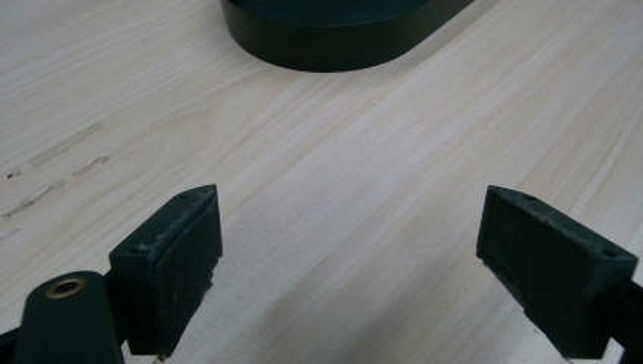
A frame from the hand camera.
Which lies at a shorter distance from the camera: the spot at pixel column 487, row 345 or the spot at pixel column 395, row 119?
spot at pixel column 487, row 345
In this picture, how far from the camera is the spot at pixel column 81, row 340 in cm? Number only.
4.9
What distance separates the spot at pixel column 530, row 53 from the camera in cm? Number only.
20.3
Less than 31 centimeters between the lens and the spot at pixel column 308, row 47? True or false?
true
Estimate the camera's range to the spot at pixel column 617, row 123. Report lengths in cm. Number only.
17.2
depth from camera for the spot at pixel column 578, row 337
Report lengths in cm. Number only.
6.9
